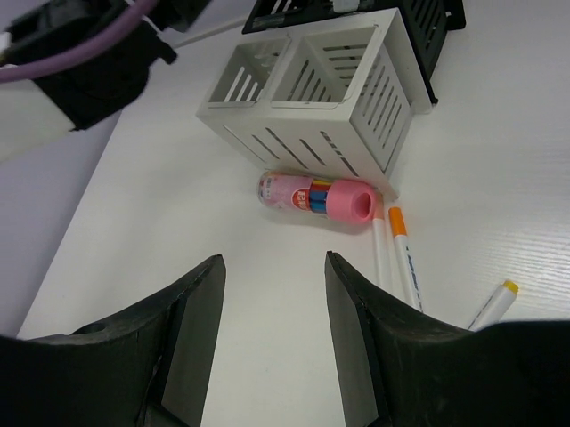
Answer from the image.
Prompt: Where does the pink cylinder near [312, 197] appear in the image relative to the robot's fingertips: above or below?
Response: above

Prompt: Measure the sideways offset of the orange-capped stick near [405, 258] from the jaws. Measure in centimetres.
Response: right: 11.2 centimetres

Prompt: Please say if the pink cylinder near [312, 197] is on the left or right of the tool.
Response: right

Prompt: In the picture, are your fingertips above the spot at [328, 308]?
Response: yes

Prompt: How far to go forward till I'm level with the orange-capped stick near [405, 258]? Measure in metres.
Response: 0.091 metres

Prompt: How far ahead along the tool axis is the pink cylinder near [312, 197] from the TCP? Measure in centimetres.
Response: 16.4 centimetres

